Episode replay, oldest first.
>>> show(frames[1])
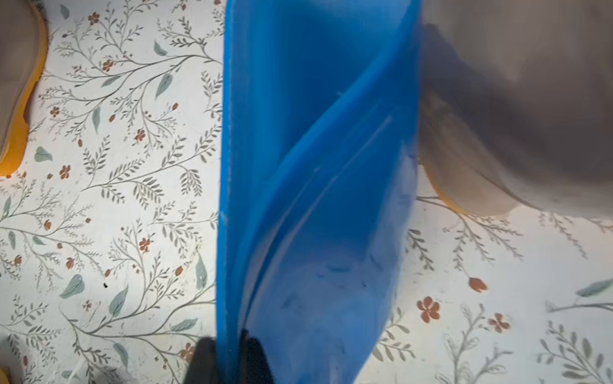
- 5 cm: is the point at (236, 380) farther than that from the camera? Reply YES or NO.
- YES.
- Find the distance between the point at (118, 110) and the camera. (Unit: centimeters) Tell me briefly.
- 41.9 cm.
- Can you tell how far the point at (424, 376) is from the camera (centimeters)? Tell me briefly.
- Looks like 33.2 cm.
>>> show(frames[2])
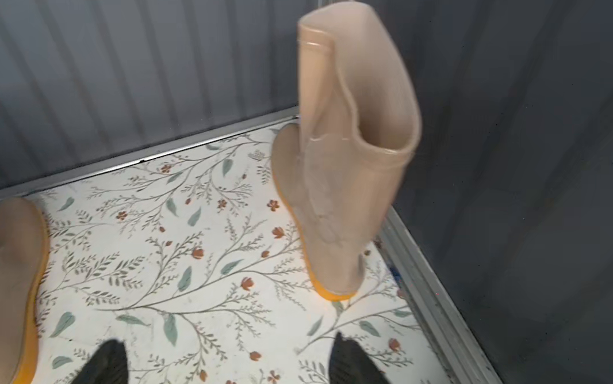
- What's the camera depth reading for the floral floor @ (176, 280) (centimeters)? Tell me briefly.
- 47.2 cm, roughly.
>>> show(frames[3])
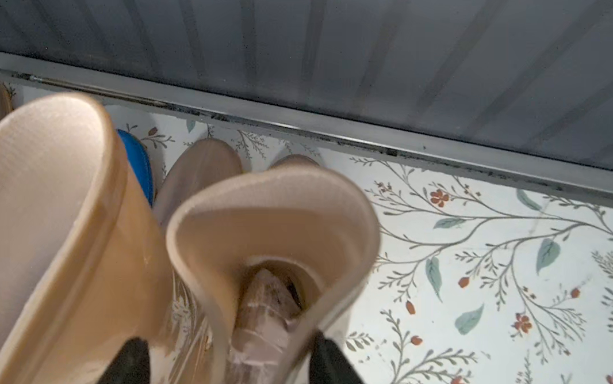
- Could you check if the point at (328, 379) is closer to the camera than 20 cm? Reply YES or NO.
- YES.
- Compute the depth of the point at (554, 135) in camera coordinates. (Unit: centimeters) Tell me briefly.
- I'd say 40.3 cm.
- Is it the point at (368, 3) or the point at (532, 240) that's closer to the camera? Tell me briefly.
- Closer: the point at (368, 3)
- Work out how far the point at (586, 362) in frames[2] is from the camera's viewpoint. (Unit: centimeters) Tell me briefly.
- Roughly 35.6 cm from the viewpoint.
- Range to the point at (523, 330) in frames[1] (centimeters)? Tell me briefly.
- About 32.7 cm.
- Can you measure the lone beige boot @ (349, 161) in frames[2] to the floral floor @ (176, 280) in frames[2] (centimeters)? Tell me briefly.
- They're about 29.8 cm apart.
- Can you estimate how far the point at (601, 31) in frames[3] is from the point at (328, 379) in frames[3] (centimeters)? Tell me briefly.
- Best guess: 30.3 cm.
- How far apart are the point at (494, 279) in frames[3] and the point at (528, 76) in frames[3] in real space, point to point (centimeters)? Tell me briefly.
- They're about 16.1 cm apart.
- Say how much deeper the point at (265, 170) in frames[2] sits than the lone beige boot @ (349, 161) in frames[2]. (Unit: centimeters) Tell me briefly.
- That's about 29.7 cm.
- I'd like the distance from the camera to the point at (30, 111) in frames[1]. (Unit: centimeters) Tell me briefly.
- The camera is 44.4 cm from the point at (30, 111) in frames[1].
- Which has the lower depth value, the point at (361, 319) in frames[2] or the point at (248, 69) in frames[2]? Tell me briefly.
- The point at (361, 319) in frames[2] is closest.
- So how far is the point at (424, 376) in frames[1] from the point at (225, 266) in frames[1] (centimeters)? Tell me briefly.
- Looks like 28.7 cm.
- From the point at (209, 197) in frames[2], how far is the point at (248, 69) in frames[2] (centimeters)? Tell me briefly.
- Straight line: 19.2 cm.
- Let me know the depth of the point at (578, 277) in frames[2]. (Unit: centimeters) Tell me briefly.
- About 33.5 cm.
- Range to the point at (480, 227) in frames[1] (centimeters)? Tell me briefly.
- Close to 34.1 cm.
